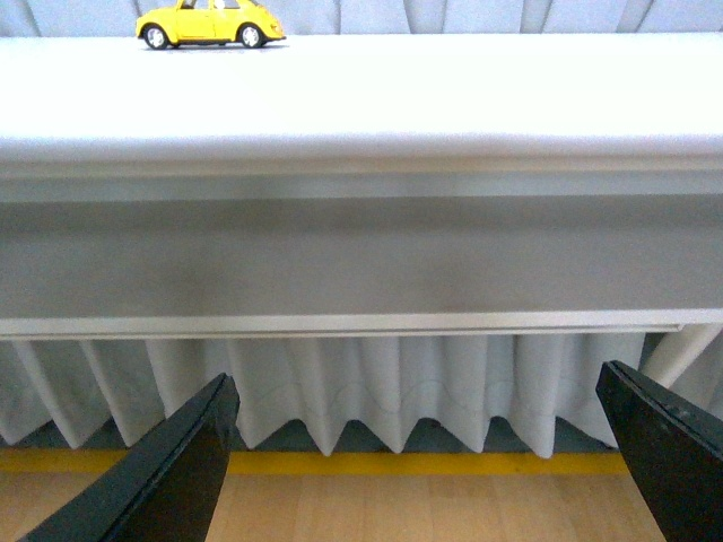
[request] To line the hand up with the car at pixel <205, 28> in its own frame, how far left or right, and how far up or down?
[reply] The alignment correction needed for the car at pixel <205, 28> in the gripper frame is 16.0 centimetres left and 6.1 centimetres up.
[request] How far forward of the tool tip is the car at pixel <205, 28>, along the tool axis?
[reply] Along the gripper's pointing direction, the car at pixel <205, 28> lies ahead of the fingertips by 41.2 centimetres.
